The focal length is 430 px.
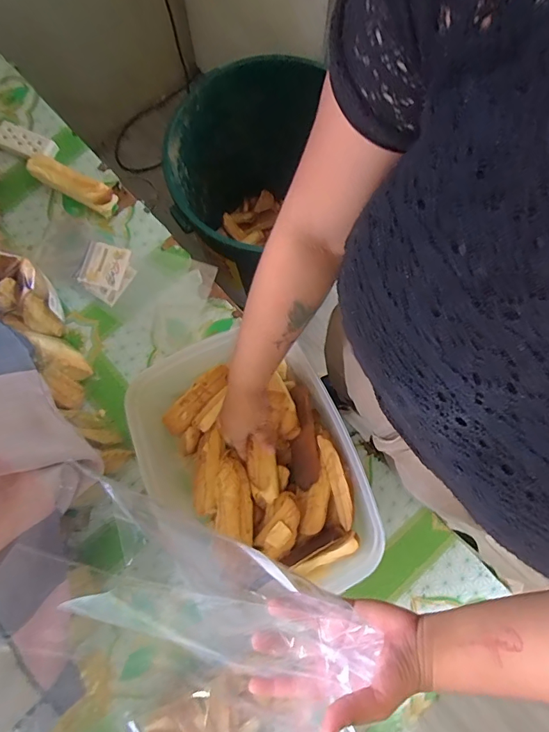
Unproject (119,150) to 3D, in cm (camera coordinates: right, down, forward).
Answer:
(-45.9, -63.9, 127.6)

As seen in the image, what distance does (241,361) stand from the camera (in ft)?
1.498

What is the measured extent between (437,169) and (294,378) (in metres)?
0.477

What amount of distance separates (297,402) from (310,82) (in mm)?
818

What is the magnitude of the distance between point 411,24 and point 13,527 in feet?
1.573

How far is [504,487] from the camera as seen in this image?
7.82 inches

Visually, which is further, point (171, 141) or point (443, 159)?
point (171, 141)

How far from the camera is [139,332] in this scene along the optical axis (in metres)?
0.683

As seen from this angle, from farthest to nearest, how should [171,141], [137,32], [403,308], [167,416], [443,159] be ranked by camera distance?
[137,32]
[171,141]
[167,416]
[403,308]
[443,159]

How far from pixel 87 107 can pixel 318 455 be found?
4.195 ft

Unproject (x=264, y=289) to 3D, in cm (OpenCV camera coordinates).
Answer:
(-0.9, -7.0, 39.6)

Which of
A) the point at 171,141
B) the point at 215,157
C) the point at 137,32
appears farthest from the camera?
the point at 137,32

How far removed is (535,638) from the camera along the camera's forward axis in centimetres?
29.1

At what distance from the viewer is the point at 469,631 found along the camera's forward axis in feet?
1.059

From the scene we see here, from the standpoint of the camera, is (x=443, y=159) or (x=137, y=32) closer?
(x=443, y=159)

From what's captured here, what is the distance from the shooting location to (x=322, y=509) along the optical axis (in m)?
0.563

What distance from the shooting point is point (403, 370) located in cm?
22.6

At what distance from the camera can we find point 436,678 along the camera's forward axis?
319 millimetres

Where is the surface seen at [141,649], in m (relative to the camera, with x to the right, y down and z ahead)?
(-0.181, 0.387, 0.589)

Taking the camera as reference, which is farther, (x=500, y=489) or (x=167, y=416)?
(x=167, y=416)

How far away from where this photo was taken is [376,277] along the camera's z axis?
0.728 feet

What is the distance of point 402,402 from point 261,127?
995mm

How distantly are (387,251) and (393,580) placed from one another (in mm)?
538
